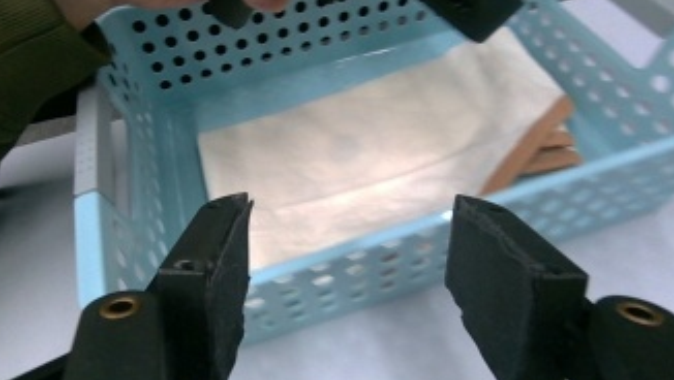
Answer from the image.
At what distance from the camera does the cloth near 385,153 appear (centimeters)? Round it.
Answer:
29 centimeters
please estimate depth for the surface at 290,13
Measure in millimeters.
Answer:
305 millimeters
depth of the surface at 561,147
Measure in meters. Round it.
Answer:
0.28 meters
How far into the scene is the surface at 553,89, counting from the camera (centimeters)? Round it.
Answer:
29 centimeters
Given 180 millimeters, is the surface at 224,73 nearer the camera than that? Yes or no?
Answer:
no
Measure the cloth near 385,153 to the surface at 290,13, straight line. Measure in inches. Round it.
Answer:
5 inches
